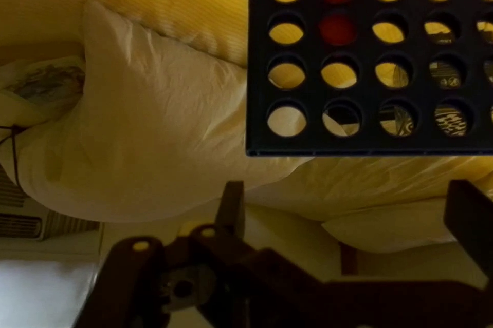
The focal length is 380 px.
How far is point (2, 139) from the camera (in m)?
0.81
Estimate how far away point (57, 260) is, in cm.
115.3
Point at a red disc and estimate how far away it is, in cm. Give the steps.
Position in the image: (338, 26)
Endpoints: (320, 33), (354, 26)
Span in pixels = sqrt((354 - 320)^2 + (33 - 26)^2) = 35 px
True span ≈ 2.3 cm
Distance = focal length * true span / span in pixels = 380 * 2.3 / 35 = 25.0 cm
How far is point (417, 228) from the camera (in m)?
1.47
